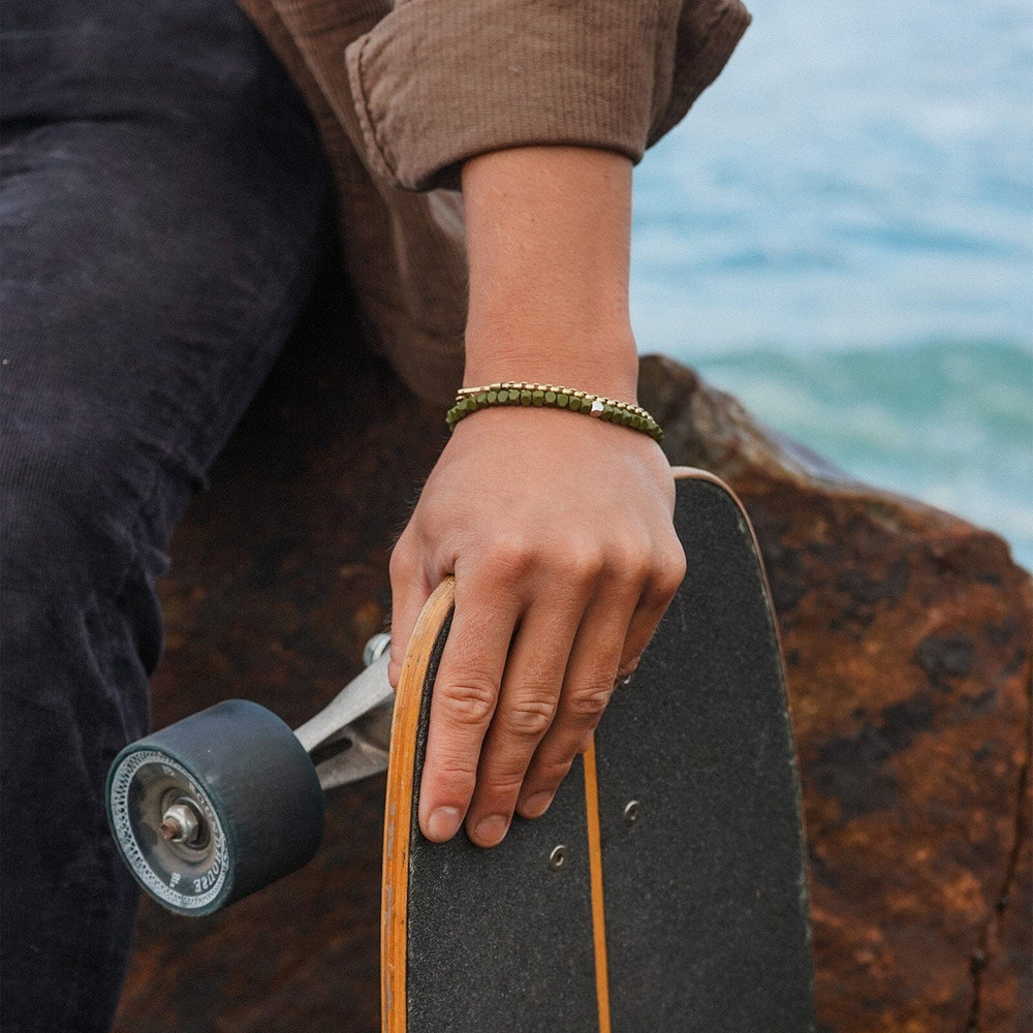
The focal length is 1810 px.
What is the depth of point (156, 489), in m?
0.773
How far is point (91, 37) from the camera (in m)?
0.852
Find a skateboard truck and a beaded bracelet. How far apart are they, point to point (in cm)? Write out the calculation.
Skateboard truck: at (242, 791), depth ≈ 67.2 cm
Beaded bracelet: at (553, 401), depth ≈ 66.9 cm
Offset across the image ≈ 18.5 cm
Depth offset = 67.2 - 66.9 = 0.3 cm
Straight-line distance = √(offset across the image² + depth offset²) = √(18.5² + 0.3²) = 18.5 cm
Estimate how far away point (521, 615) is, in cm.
64.7
